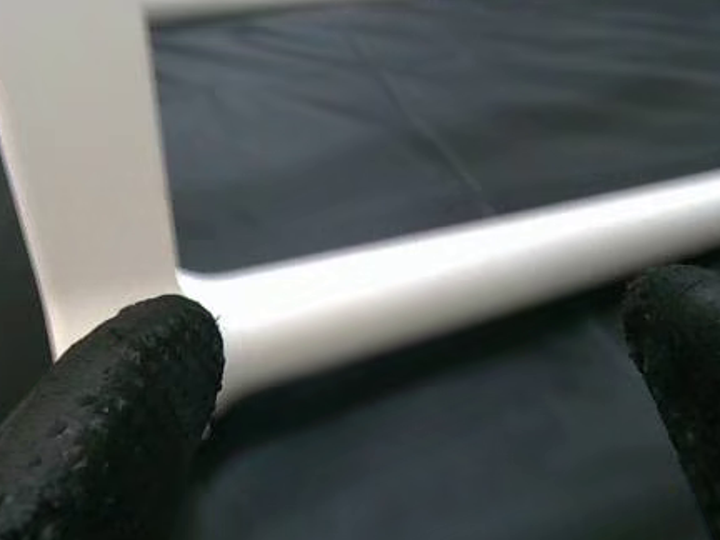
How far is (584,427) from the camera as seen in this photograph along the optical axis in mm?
229

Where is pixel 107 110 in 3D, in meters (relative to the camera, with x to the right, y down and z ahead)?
(-0.071, -0.045, 0.193)

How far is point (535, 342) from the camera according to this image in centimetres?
26.5

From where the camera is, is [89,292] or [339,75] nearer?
[89,292]

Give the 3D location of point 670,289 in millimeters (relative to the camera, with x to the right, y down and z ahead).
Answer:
(42, 3, 91)

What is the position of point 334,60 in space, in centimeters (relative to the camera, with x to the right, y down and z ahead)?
(-2.1, -17.0, 55.1)

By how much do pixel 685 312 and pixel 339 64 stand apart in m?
0.494

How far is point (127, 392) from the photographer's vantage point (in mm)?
73

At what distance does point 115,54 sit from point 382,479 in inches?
5.81

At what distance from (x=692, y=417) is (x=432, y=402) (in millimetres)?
160

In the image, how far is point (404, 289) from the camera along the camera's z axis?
0.257 m

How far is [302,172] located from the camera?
1.285 feet

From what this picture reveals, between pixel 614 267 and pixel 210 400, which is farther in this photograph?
pixel 614 267

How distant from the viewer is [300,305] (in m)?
0.244

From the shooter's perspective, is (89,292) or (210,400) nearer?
(210,400)

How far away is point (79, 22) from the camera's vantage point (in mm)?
179

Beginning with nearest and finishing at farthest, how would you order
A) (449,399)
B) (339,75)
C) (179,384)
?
(179,384), (449,399), (339,75)

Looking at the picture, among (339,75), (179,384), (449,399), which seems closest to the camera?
(179,384)

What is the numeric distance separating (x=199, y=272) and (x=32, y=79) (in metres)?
0.139

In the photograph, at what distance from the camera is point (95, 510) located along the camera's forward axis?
0.213 ft

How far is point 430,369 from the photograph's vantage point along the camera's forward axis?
0.838 feet

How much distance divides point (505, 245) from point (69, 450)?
0.738 ft

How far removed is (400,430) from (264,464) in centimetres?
4.6
